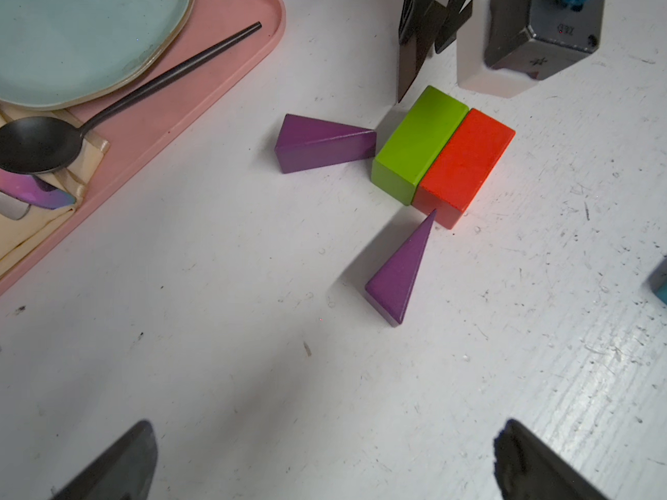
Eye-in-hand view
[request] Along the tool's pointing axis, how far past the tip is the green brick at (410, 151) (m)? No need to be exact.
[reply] 0.14 m
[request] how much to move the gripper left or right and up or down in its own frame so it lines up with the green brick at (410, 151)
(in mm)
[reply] right: 51 mm; up: 38 mm
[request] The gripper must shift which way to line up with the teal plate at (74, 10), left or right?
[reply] left
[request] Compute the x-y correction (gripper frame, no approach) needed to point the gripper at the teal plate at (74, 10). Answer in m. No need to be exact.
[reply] left: 0.21 m; up: 0.12 m
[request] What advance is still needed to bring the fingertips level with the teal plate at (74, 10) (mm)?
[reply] 277 mm
